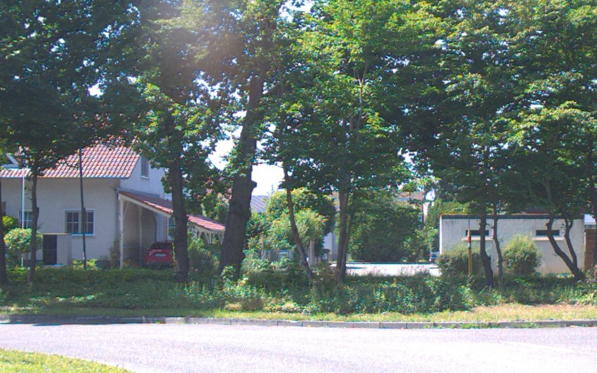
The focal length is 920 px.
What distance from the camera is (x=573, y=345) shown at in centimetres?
1321

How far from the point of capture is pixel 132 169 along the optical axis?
43.5 meters

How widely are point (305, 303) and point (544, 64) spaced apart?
28.2 feet

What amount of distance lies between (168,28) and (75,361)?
32.6 feet

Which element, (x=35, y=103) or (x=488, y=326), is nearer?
(x=488, y=326)

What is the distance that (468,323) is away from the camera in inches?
672

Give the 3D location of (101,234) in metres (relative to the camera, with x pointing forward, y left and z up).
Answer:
(43.69, 9.13, -2.15)

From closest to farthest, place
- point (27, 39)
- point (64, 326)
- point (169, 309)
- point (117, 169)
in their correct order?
point (64, 326), point (169, 309), point (27, 39), point (117, 169)

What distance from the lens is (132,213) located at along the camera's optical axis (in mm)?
45326

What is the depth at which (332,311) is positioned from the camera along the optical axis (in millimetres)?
18714

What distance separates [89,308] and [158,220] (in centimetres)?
2848

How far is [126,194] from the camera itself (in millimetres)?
43233

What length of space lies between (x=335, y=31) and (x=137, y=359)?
33.7 ft

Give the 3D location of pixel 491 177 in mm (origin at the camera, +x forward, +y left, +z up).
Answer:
(21390, -4535, 217)

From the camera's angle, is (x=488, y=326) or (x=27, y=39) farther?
(x=27, y=39)

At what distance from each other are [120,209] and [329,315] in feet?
89.0

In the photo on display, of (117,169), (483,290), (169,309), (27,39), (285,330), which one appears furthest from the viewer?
(117,169)

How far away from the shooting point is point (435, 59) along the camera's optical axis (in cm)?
2284

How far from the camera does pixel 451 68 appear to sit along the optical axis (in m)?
25.3

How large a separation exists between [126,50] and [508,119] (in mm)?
9787

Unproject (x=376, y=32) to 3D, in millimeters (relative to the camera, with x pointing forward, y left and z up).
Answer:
(21132, -1803, 3334)

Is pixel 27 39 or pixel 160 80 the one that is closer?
pixel 160 80

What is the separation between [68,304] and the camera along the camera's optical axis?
2189 cm
